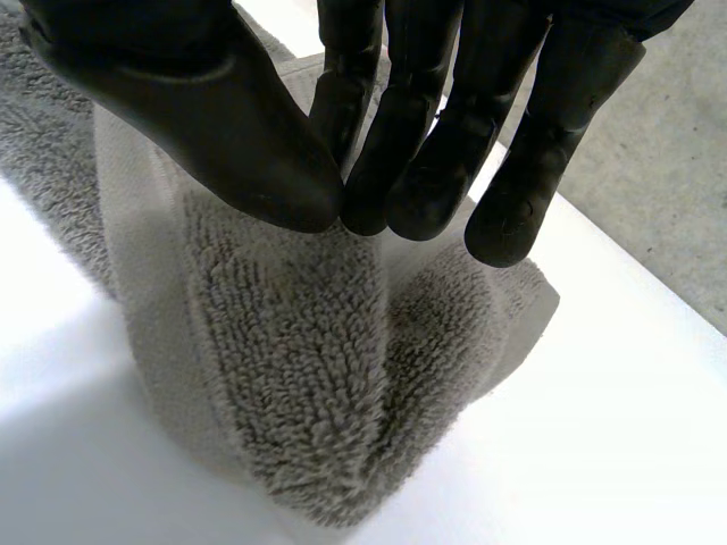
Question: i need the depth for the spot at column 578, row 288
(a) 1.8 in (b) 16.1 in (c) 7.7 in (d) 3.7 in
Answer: (b) 16.1 in

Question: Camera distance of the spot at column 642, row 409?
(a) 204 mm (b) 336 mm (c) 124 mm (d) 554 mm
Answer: (b) 336 mm

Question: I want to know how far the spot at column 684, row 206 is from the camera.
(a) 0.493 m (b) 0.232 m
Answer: (a) 0.493 m

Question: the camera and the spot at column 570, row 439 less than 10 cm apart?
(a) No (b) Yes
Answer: (a) No

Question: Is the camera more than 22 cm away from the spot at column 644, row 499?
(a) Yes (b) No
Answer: (a) Yes

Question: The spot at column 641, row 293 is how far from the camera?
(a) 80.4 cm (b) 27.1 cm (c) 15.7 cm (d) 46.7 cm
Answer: (d) 46.7 cm

